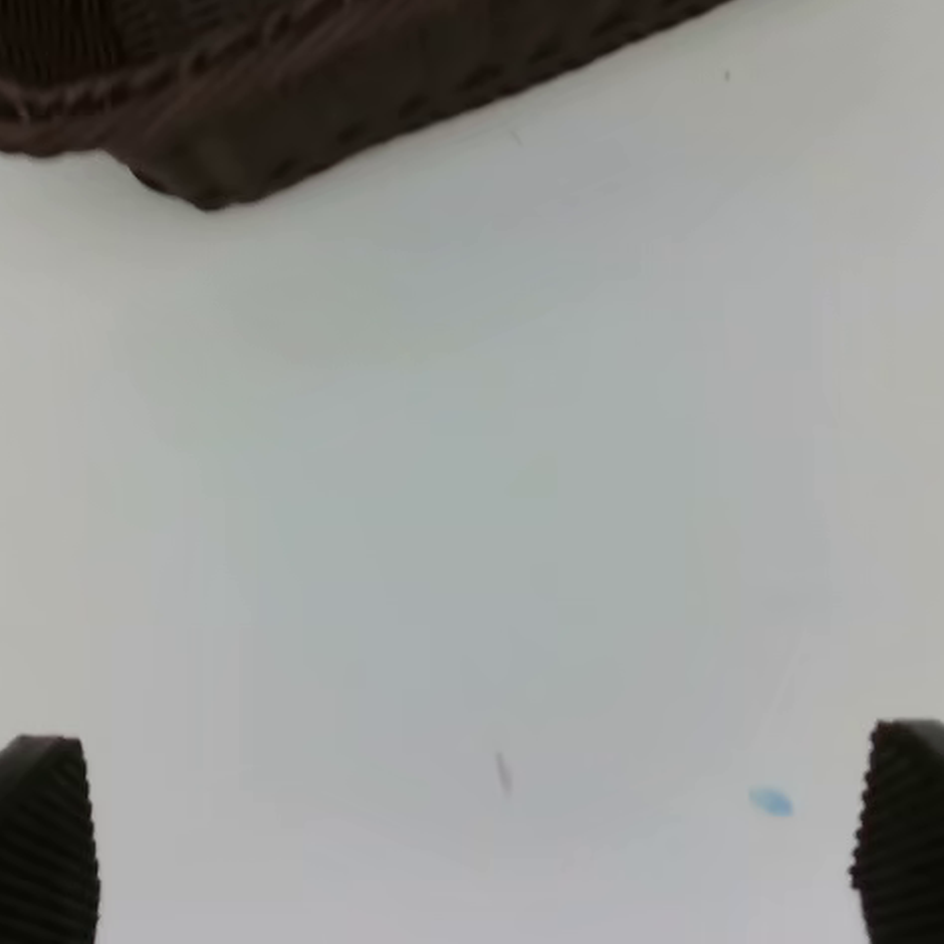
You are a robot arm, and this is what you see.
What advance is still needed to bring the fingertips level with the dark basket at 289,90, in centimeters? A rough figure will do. 21
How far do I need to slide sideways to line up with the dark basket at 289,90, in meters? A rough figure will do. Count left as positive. +0.04
